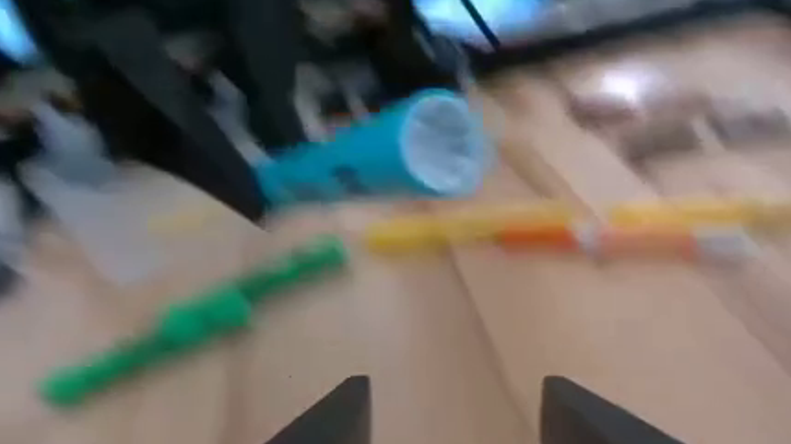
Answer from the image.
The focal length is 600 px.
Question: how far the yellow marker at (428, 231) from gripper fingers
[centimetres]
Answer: 27.8 cm.

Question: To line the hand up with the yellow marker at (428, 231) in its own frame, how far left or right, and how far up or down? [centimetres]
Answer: Right by 0.4 cm, down by 3.7 cm.

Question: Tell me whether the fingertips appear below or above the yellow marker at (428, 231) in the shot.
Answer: Below.

